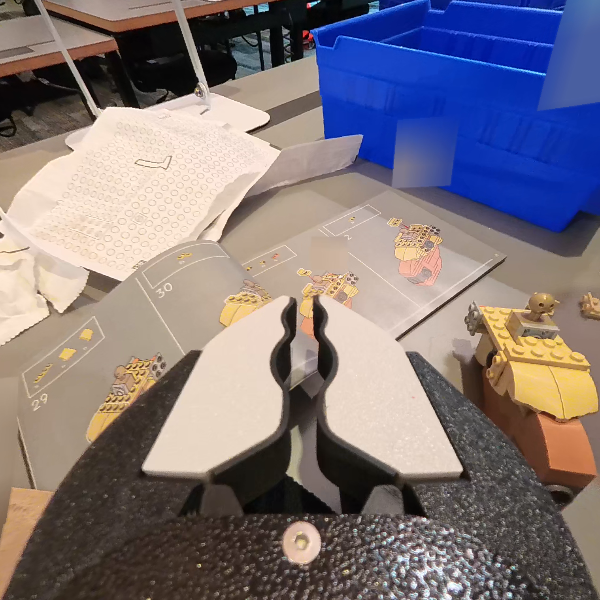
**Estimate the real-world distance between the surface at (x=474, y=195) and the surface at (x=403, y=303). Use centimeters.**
15.6 centimeters

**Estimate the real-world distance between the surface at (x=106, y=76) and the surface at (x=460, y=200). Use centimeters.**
343.3 centimeters

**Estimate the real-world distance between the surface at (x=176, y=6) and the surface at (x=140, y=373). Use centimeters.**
47.1 centimeters

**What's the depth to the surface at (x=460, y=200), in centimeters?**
31.2 centimeters

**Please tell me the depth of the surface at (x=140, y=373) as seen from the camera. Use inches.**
6.8 inches

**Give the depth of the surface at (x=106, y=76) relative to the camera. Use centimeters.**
277.1 centimeters

